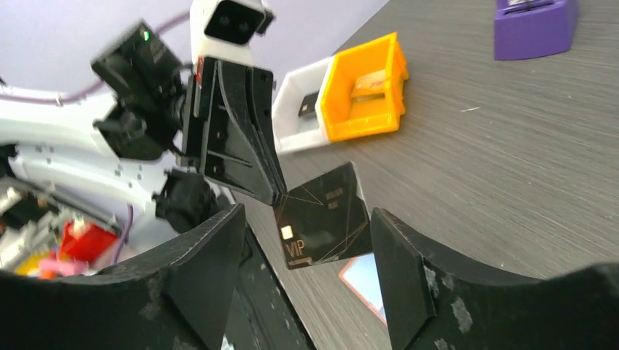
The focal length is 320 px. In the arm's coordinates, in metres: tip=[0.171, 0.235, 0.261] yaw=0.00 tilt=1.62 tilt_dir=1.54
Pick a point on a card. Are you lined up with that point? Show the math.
Card: at (321, 213)
Going straight down, the gripper lands at: (347, 252)
Offset right in the image: about -0.011 m
Offset up in the image: about 0.026 m
Image right, in the arm's axes = (cos(yaw), sin(yaw)) = (cos(0.00), sin(0.00)) = (1.000, 0.000)
Image up, in the arm's axes = (-sin(yaw), cos(yaw)) = (0.000, 1.000)
Move = offset right * image right + offset up * image up = -0.011 * (1.000, 0.000) + 0.026 * (0.000, 1.000) = (-0.011, 0.026) m
New position = tip + move = (0.171, 0.235) + (-0.011, 0.026) = (0.160, 0.261) m
Distance to move = sqrt((-0.011)^2 + 0.026^2) = 0.028 m
Lined up (within 0.02 m)? 0.028 >= 0.02, so no
